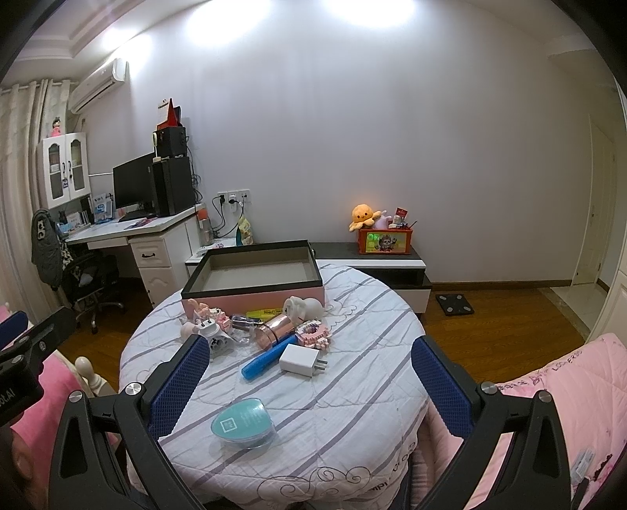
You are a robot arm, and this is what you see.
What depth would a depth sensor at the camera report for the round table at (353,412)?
0.256 metres
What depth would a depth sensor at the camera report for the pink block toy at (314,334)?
0.366 metres
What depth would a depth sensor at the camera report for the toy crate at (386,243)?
1.411 metres
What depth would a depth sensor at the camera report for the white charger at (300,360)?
0.322 metres
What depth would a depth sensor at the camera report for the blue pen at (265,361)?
0.325 metres
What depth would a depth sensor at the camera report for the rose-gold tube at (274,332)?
0.358 metres
